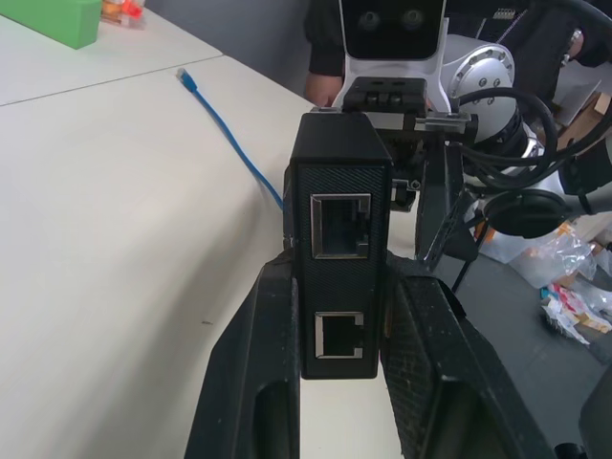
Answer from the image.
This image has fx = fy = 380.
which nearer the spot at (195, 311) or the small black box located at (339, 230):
small black box located at (339, 230)
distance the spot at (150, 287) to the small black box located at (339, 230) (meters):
0.18
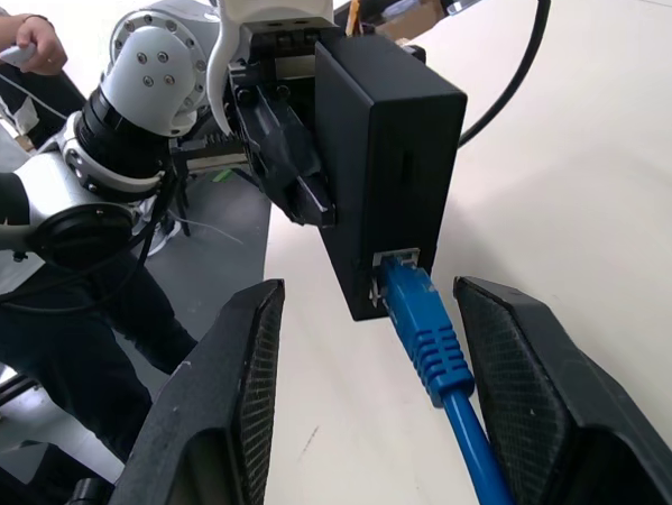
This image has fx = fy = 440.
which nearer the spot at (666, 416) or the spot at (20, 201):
spot at (666, 416)
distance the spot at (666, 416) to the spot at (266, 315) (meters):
0.16
